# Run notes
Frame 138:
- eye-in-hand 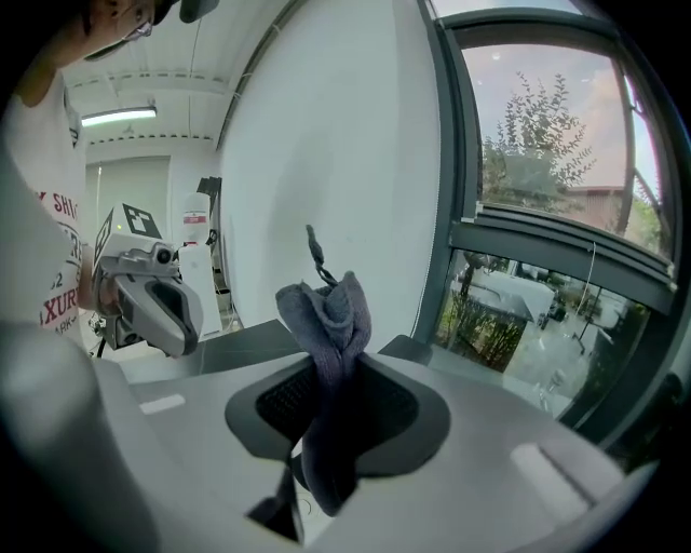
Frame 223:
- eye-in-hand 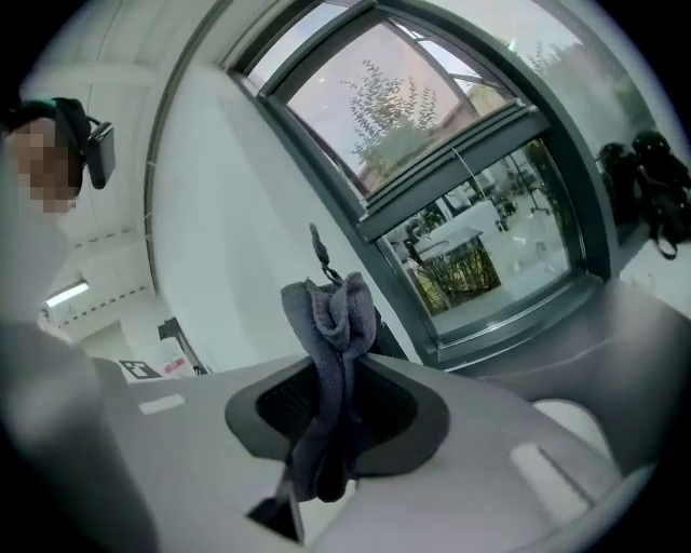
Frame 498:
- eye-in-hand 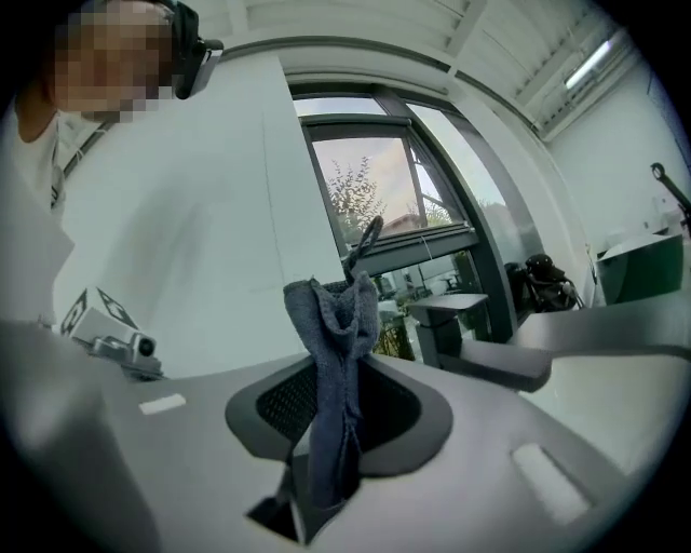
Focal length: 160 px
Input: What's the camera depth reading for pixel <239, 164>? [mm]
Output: 290 millimeters
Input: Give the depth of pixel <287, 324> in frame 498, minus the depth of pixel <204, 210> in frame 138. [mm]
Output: -888 millimeters
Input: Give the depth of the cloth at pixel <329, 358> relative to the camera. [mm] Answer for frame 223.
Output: 91 millimeters
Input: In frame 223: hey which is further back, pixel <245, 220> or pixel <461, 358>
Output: pixel <461, 358>
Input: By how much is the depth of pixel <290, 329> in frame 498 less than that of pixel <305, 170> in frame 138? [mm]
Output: 124 millimeters
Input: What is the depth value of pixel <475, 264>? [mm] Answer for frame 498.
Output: 737 millimeters
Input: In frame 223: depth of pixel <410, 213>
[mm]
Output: 455 millimeters
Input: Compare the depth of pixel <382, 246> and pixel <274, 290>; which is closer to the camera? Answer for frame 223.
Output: pixel <274, 290>
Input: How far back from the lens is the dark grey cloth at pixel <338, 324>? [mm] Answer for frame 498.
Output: 88 millimeters
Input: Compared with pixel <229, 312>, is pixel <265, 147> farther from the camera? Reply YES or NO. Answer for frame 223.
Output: NO
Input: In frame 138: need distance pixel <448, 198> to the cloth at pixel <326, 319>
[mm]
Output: 414 millimeters
